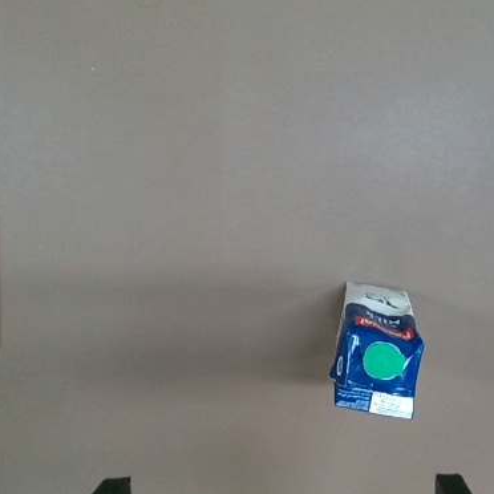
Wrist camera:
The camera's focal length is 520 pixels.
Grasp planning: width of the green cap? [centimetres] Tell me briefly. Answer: Best guess: 3.6 centimeters.
